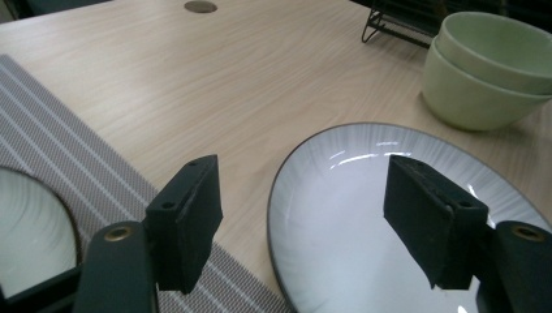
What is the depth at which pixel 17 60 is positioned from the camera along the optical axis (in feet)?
0.941

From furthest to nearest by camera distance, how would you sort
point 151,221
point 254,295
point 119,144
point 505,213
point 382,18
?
point 382,18
point 119,144
point 505,213
point 254,295
point 151,221

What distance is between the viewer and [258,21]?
420mm

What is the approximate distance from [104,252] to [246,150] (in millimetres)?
186

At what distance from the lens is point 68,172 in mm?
206

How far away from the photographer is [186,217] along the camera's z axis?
0.070 meters

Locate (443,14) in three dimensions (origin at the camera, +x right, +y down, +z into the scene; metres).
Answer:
(0.226, -0.191, 0.379)

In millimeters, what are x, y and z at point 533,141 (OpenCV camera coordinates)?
(280, -16, 306)

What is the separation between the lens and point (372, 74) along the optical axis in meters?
0.357

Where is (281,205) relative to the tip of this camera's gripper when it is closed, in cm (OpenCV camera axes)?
(-0.6, 2.3, 6.0)

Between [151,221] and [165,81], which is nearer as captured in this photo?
[151,221]

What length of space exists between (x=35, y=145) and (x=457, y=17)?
40.8 centimetres

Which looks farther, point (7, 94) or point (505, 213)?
point (7, 94)

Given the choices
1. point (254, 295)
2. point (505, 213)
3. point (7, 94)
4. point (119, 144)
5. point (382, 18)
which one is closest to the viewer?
point (254, 295)

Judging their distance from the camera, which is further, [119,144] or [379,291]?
[119,144]

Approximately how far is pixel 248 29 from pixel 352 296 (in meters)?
0.361

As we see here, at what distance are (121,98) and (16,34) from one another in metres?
0.175

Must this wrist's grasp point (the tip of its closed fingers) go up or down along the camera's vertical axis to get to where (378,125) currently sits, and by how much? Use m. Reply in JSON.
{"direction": "up", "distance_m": 0.032}

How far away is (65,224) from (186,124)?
12.8 centimetres

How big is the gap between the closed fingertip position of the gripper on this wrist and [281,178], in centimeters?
6.7

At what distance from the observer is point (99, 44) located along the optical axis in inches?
12.80

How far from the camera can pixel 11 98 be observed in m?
0.249

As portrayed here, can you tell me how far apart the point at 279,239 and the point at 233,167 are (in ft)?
0.296

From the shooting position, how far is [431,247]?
75 millimetres

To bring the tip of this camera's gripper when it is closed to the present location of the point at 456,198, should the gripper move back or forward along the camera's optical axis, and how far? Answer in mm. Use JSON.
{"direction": "back", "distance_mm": 43}

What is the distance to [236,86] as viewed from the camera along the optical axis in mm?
303

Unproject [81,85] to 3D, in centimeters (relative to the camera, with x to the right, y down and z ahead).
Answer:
(-19.1, -6.9, 27.4)
